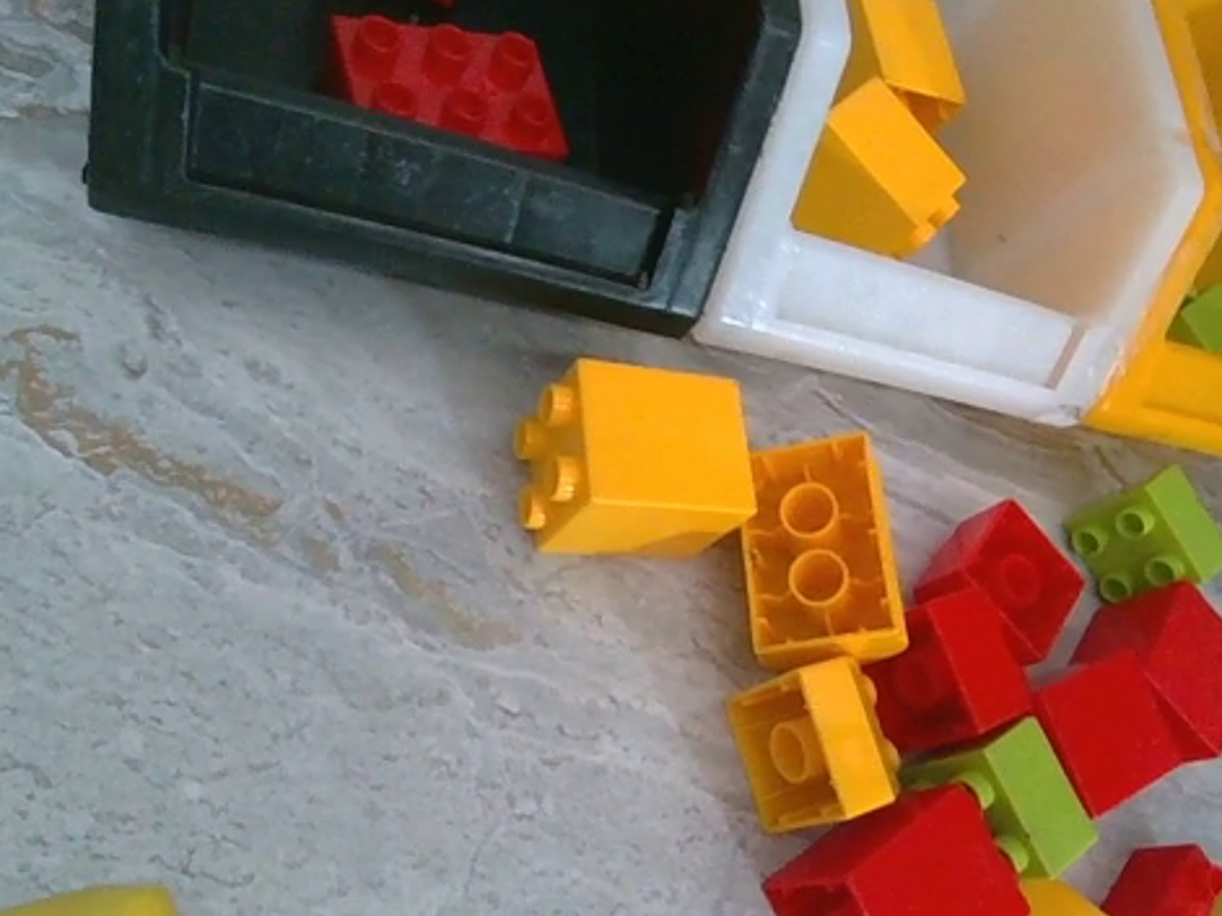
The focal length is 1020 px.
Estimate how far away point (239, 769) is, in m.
0.183
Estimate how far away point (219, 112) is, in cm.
17.6
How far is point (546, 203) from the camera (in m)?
0.204
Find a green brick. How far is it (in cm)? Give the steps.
Position in the image: (1041, 826)
Edges: (970, 751), (1038, 876)
Apparent size = sqrt((1038 - 970)^2 + (876 - 751)^2) = 142 px
Actual size: about 3.1 cm
Distance from the camera = focal length * actual size / apparent size = 1020 * 3.1 / 142 = 22.3 cm
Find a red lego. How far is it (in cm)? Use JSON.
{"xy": [891, 909], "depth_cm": 20.0}
